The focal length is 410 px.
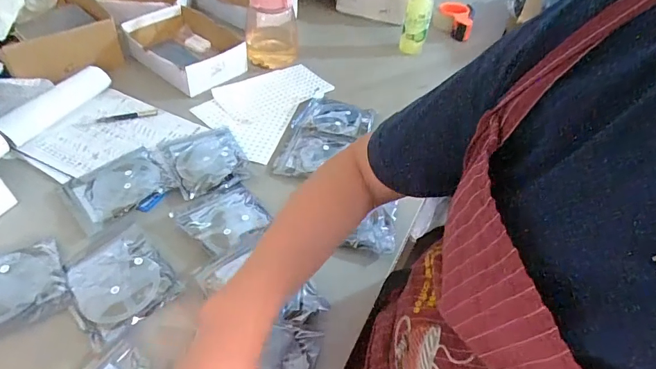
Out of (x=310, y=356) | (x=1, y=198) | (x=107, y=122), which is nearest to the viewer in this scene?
(x=310, y=356)

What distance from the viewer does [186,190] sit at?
25.75 inches

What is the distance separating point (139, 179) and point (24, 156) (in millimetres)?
218

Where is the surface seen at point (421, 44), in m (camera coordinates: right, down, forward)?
(0.229, -0.346, 1.009)

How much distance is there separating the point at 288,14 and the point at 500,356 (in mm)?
861

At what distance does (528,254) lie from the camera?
22.4cm

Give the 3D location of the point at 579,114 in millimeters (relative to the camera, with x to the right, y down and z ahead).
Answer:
(140, -39, 230)

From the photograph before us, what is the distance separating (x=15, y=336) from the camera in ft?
1.58

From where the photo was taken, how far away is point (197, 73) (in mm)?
818

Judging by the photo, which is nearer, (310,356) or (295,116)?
(310,356)

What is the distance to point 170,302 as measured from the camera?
52.3 centimetres

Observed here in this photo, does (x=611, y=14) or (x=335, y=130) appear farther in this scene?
(x=335, y=130)

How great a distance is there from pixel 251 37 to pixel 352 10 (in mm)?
344

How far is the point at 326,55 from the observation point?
1002 millimetres

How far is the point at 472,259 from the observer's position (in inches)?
10.45

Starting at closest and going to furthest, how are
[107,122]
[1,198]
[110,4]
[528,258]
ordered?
[528,258], [1,198], [107,122], [110,4]

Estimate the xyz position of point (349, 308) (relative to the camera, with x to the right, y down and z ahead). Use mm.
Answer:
(28, 162, 534)

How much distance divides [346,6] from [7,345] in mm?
1020

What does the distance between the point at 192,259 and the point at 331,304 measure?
0.20 m

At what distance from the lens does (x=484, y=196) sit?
253 mm

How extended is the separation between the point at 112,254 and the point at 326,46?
698mm

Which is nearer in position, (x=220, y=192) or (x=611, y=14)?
(x=611, y=14)

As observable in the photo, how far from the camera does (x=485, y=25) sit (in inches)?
43.48
